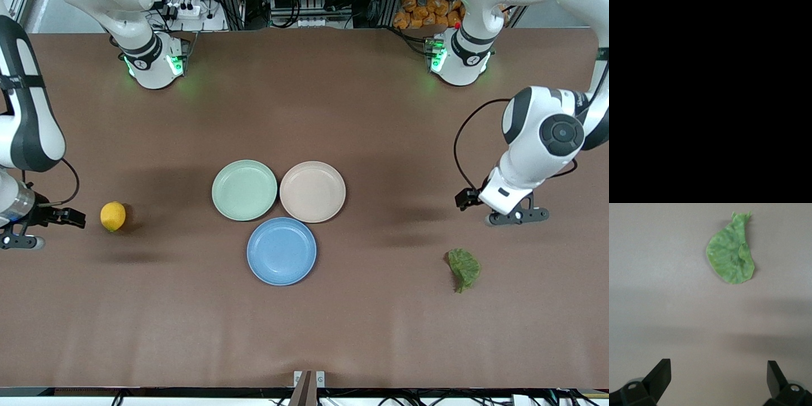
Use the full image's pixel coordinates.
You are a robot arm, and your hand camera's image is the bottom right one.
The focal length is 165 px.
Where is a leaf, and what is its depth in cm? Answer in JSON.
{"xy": [730, 257], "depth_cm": 29.7}
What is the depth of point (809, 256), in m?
0.299
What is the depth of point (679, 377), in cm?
34.4
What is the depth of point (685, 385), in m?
0.345
